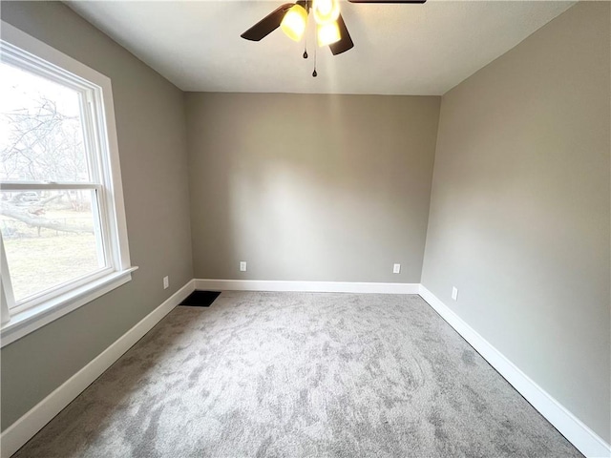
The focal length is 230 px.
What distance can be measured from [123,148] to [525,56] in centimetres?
307

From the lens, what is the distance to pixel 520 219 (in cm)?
166

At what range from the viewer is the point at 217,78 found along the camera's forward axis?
7.68 feet

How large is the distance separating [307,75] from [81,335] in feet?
9.12

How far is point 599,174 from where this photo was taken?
1202 mm

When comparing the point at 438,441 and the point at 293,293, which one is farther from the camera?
the point at 293,293

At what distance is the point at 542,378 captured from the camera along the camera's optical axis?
1.48m

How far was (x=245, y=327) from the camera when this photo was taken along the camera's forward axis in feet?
7.38

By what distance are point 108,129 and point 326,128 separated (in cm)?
206

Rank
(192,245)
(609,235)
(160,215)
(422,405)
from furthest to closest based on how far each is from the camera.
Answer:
(192,245)
(160,215)
(422,405)
(609,235)

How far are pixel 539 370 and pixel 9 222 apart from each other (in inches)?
128

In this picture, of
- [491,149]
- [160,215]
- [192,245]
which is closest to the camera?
[491,149]

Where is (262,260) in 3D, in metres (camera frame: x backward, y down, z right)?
(-3.02, 0.42, -0.57)

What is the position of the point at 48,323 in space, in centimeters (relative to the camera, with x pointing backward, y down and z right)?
(-133, 55, -150)

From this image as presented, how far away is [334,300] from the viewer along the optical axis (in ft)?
9.36

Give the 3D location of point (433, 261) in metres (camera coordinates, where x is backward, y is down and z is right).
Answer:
(-2.77, 0.40, 1.56)

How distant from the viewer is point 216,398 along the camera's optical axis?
4.88ft

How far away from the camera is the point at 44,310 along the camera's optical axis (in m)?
1.29

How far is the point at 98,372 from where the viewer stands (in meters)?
1.63

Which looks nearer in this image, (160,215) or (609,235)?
(609,235)

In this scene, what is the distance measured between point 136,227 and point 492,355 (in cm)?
318

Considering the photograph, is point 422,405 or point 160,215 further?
point 160,215

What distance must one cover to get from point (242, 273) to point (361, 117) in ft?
8.06
